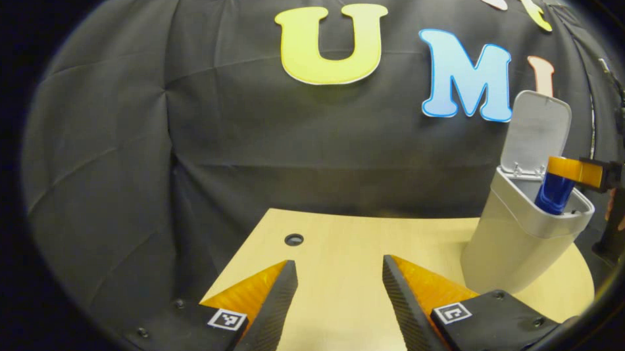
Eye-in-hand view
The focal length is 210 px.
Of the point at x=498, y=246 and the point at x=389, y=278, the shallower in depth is the point at x=389, y=278.
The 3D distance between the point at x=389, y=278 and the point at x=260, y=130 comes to 54.5 centimetres.
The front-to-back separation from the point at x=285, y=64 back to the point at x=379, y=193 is 10.2 centimetres.
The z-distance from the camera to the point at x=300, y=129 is 54.3 centimetres.
